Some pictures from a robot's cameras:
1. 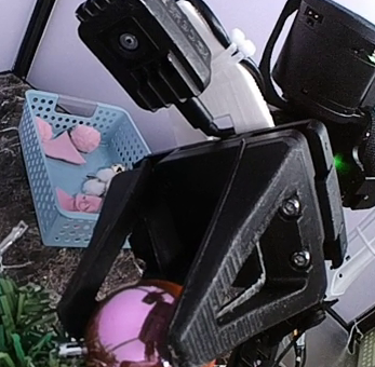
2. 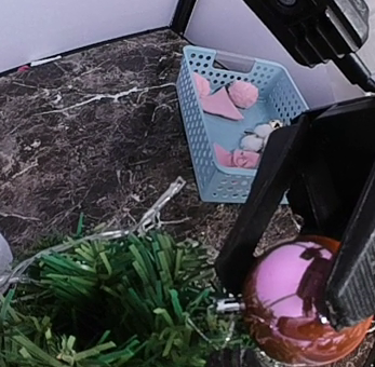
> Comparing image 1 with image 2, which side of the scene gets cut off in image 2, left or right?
Right.
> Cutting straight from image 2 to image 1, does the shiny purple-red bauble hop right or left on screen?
Left.
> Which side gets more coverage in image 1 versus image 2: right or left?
Right.
